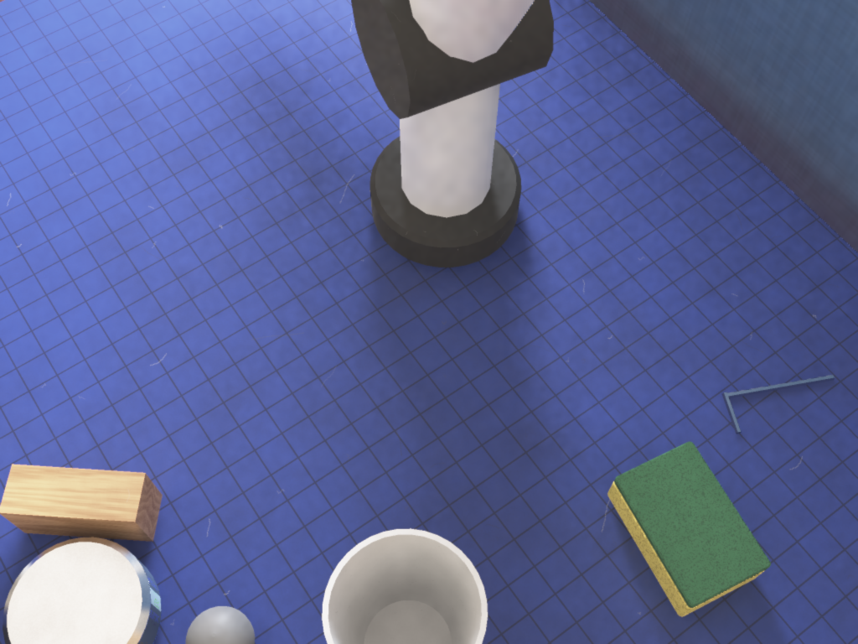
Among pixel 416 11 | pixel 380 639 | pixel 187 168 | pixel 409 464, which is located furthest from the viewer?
pixel 187 168

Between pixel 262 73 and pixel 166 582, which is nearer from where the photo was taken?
pixel 166 582

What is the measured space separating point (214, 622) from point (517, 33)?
375 millimetres

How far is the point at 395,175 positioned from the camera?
0.710 metres

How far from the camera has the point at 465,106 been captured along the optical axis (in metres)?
0.591

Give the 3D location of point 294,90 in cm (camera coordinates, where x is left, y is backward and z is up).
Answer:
(10.9, -79.2, 18.7)

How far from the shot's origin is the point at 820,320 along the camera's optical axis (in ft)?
2.281

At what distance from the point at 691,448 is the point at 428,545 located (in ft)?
0.638

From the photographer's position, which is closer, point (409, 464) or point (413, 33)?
point (413, 33)

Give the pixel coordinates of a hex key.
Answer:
(767,389)

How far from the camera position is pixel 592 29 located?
2.705ft

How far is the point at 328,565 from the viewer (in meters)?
0.613

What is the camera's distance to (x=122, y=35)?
81.9cm

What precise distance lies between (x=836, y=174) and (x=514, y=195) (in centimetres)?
26.1

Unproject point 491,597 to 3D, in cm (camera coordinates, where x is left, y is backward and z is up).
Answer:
(-3.9, -60.4, -17.0)

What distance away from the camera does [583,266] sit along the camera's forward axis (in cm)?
71.6

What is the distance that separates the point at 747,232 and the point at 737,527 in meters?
0.240

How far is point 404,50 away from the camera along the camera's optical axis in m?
0.527
